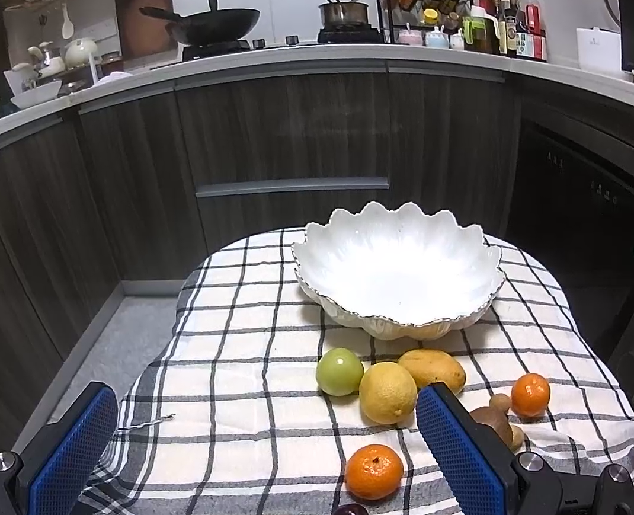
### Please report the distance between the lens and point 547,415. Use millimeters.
307 mm

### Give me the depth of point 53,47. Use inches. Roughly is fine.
44 in

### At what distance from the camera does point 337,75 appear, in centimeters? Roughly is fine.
89 cm

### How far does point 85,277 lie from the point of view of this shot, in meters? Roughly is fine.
1.03 m

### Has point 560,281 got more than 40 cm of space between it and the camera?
yep

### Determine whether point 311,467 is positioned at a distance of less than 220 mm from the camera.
nope

